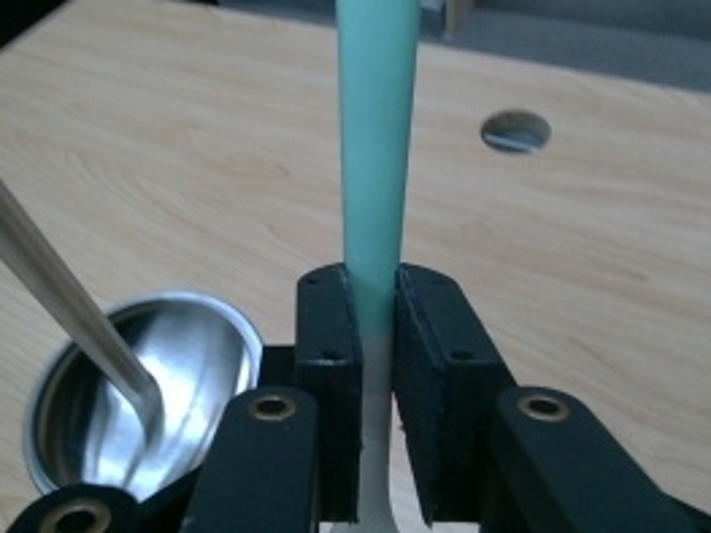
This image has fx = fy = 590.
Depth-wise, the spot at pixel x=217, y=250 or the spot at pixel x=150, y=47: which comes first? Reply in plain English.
The spot at pixel x=217, y=250 is nearer.
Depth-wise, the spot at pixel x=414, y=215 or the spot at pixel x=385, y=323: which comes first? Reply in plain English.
The spot at pixel x=385, y=323 is nearer.
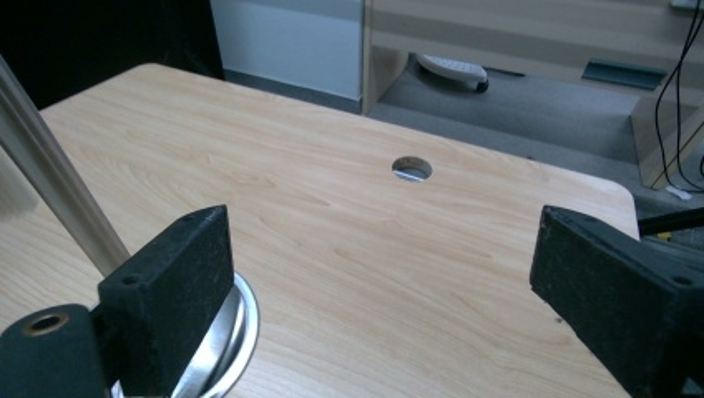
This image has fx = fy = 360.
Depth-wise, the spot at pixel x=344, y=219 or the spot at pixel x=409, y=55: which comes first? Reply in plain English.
The spot at pixel x=344, y=219 is nearer.
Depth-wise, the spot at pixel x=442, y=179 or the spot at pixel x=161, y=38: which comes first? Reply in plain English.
The spot at pixel x=442, y=179 is nearer.
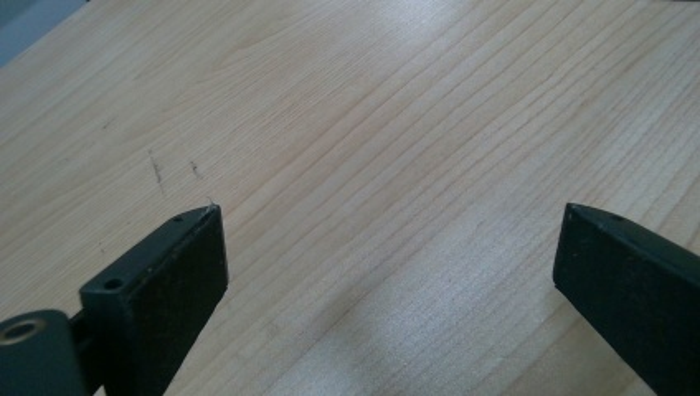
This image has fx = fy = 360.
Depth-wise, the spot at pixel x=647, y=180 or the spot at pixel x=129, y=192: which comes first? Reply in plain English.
The spot at pixel x=647, y=180 is nearer.
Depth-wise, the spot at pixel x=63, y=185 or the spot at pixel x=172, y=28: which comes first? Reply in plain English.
The spot at pixel x=63, y=185 is nearer.
